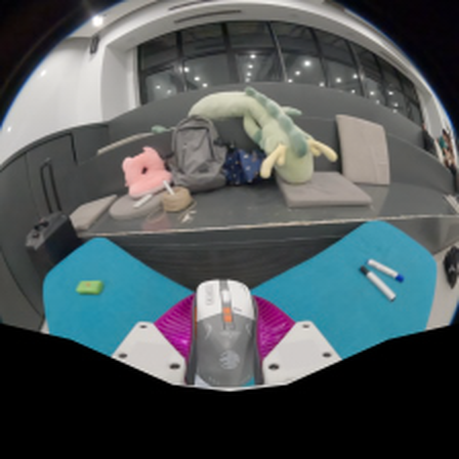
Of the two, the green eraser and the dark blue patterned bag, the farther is the dark blue patterned bag.
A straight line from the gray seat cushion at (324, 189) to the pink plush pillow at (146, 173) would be 1.06 m long.
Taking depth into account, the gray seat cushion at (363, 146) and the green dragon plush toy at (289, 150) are 0.67 m apart.
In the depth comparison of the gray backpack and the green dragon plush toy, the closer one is the green dragon plush toy.
